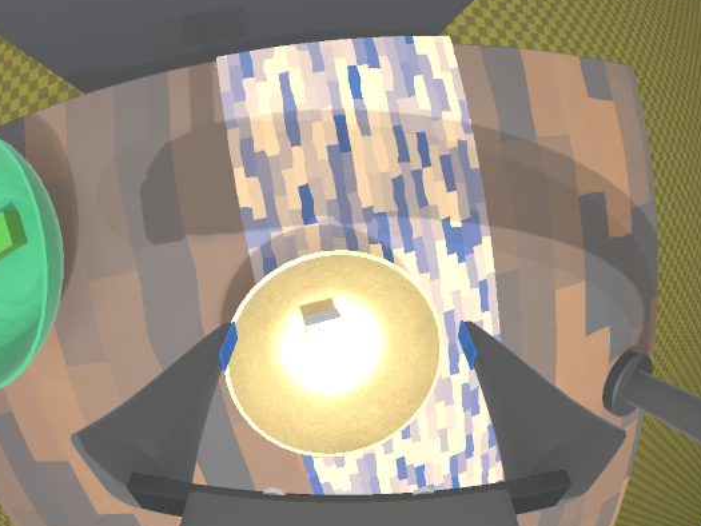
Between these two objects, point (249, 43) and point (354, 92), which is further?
point (249, 43)

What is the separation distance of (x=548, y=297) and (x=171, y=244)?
0.349m

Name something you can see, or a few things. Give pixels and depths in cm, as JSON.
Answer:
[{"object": "bowl", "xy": [339, 382], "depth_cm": 30.7}]

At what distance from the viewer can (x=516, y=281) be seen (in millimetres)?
337

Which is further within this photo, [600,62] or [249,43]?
[249,43]

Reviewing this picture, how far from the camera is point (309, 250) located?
29.4 centimetres

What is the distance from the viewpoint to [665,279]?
1555mm

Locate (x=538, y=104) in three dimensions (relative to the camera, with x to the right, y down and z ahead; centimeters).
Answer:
(18.7, -15.6, 32.3)

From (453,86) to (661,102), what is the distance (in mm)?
2080

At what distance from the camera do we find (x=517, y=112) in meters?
0.319

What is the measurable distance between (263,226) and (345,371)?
0.444 feet

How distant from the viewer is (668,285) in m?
1.566

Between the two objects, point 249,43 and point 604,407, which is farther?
point 249,43

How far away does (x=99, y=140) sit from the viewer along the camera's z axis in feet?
0.814

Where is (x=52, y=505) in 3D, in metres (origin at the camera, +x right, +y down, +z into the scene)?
(-0.324, 0.267, 0.265)

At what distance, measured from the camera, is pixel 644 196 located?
370mm

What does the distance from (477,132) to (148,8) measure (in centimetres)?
57.6

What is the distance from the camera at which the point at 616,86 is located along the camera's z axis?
34.5 centimetres
